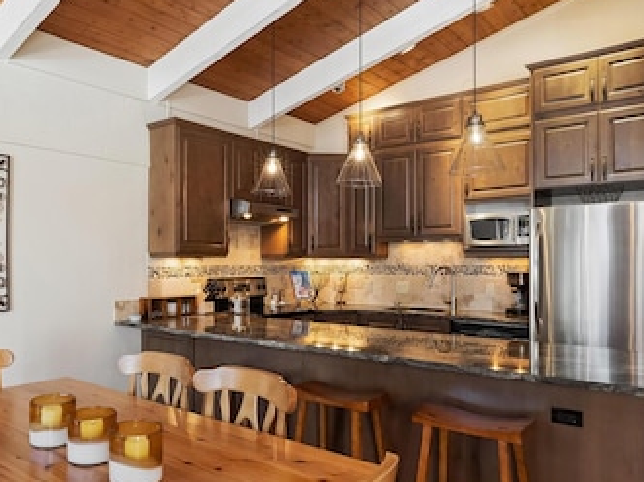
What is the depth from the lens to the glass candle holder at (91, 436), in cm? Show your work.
Opposite edges: (91, 406), (91, 466)
True size across the view: about 17.4 cm
Size in pixels = 466 - 406 = 60 px
Focal length: about 560 px
Distance from the camera = focal length * true size / size in pixels = 560 * 17.4 / 60 = 162.4 cm
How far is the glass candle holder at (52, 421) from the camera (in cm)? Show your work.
Opposite edges: (53, 393), (52, 449)
True size across the view: about 17.4 cm
Size in pixels = sqrt((53 - 52)^2 + (449 - 393)^2) = 56 px
Distance from the camera = focal length * true size / size in pixels = 560 * 17.4 / 56 = 174.0 cm
